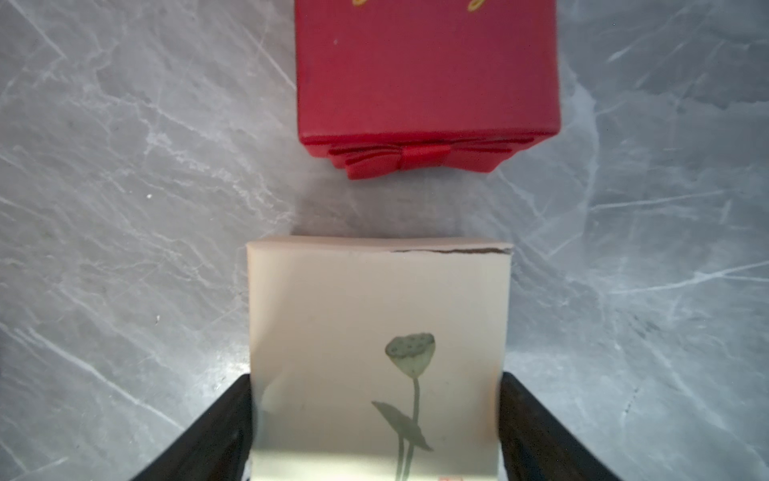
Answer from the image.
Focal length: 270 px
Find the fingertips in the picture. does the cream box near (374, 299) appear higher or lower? Higher.
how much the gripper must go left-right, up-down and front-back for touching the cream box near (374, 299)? Left 0.1 cm; up 3.2 cm; forward 0.6 cm.
